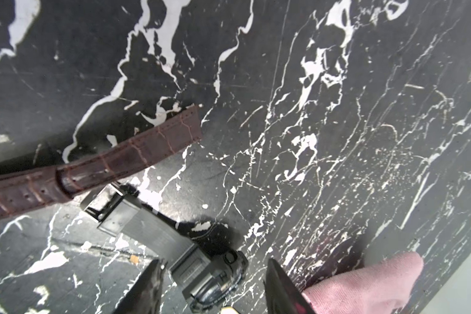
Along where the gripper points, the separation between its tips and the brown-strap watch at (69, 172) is 1.0 inches.
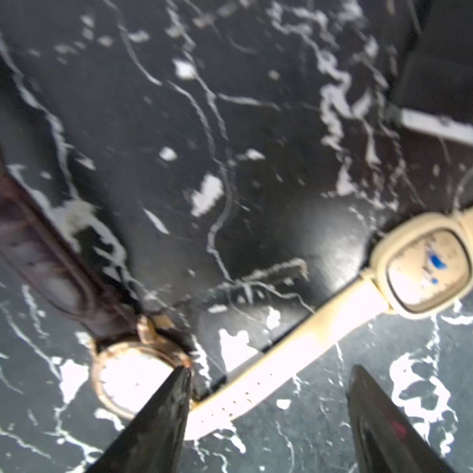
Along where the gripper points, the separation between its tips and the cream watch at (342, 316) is 0.6 inches.
